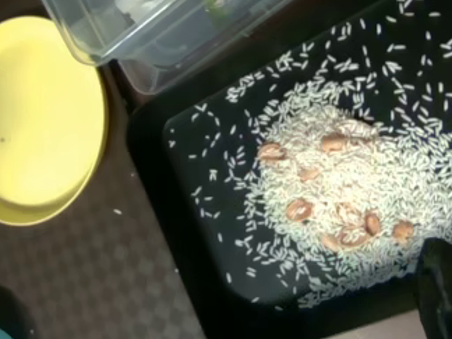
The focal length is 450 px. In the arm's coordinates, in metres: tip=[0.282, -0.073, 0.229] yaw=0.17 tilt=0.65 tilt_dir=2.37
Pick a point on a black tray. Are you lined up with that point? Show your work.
Black tray: pixel (250, 331)
Where the gripper would land if it went straight down: (327, 189)
Gap right in the picture ≈ -0.054 m
Gap up in the picture ≈ -0.100 m
Picture right, in the arm's axes = (cos(yaw), sin(yaw)) = (cos(0.17), sin(0.17)) = (0.986, 0.169)
Picture up, in the arm's axes = (-sin(yaw), cos(yaw)) = (-0.169, 0.986)
Move = gap right · picture right + gap up · picture up = -0.054 · (0.986, 0.169) + (-0.100) · (-0.169, 0.986) = (-0.036, -0.108) m
Target = tip + move = (0.282, -0.073) + (-0.036, -0.108) = (0.246, -0.181) m
Distance to move = √((-0.036)² + (-0.108)²) = 0.114 m
Lined up (within 0.02 m)? 0.114 ≥ 0.02, so no
